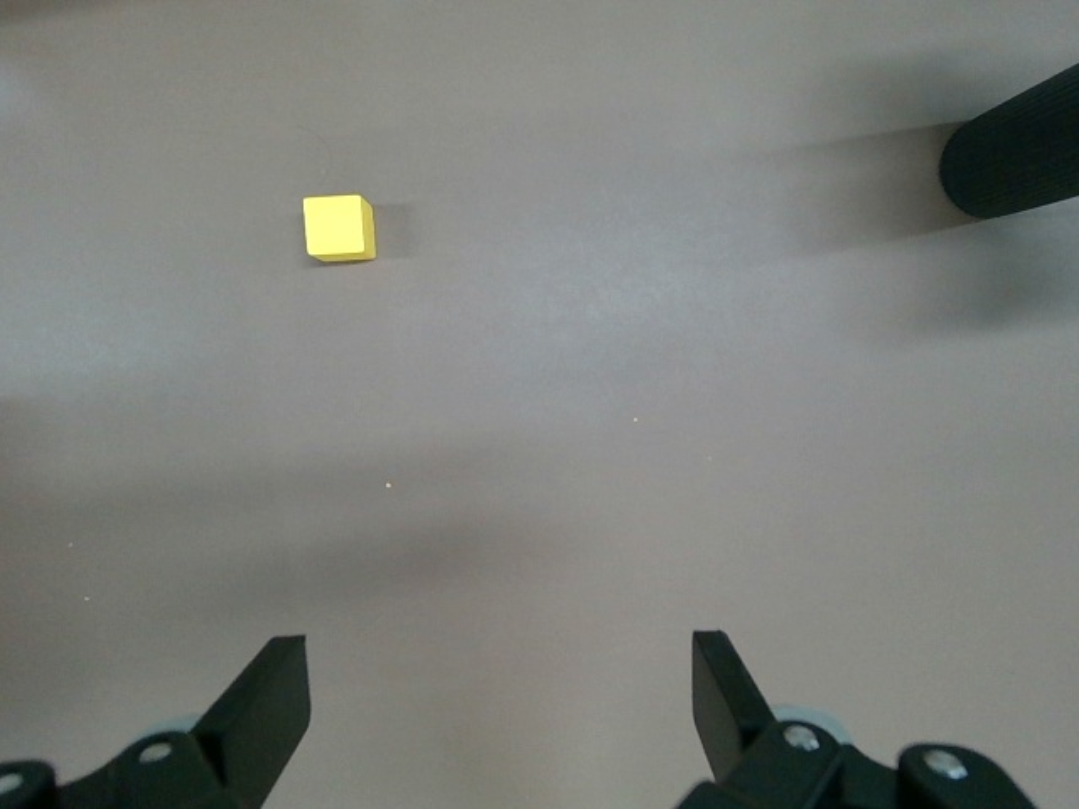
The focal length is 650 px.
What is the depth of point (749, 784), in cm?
9.4
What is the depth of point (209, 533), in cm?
62.5
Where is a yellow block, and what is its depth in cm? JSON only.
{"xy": [339, 223], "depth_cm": 55.4}
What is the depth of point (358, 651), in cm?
63.9
